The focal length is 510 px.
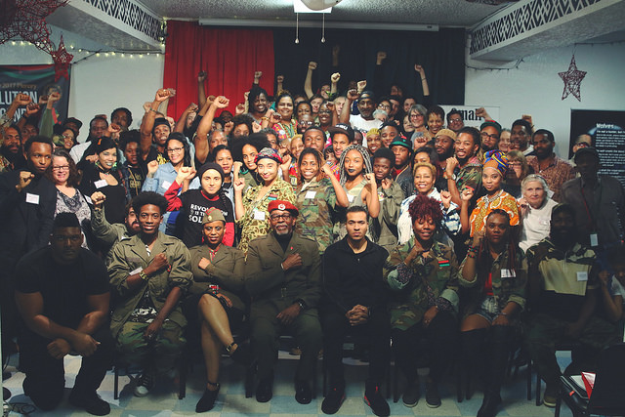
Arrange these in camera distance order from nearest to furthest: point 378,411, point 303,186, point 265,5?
point 378,411 → point 303,186 → point 265,5

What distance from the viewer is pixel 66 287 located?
118 inches

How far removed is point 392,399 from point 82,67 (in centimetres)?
709

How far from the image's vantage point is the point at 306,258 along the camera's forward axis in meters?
3.40

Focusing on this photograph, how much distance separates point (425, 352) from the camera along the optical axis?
327 cm

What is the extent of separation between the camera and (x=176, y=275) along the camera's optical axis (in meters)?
3.27

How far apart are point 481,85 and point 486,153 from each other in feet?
13.7

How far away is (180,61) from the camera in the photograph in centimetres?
766

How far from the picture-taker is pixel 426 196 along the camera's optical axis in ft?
11.3

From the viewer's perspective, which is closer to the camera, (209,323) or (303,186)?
(209,323)

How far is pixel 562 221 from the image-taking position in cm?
337

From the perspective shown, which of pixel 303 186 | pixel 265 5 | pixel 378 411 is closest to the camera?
pixel 378 411

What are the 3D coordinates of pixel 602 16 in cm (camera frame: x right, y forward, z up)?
(297, 521, 197)

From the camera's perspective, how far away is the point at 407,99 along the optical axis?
670 centimetres

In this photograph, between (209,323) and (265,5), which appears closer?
(209,323)

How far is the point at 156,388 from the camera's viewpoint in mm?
3344

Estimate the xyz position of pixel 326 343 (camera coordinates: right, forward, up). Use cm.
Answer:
(9, 322, -85)

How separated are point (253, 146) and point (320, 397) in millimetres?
2097

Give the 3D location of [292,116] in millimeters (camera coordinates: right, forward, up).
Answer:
(-236, 6000, 1083)

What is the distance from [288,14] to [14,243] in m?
5.19

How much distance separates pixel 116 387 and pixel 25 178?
1.57 m

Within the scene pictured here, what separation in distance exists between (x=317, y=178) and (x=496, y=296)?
1562 millimetres
